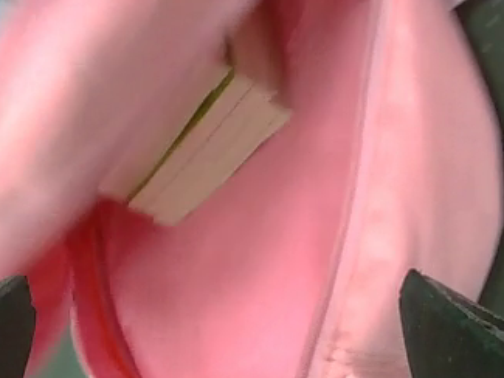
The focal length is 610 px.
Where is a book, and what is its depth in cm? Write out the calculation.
Position in the image: (211, 135)
Opposite edges: (138, 210), (276, 59)
Apparent size = √((276 - 138)² + (210 - 59)²) = 205 px
Physical size ≈ 12.2 cm
Depth = focal length × physical size / apparent size = 610 × 12.2 / 205 = 36.3 cm
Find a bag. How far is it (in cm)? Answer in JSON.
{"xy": [236, 332], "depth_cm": 33.2}
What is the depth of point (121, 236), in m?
0.417
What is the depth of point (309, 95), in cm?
33.4
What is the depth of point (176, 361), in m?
0.364
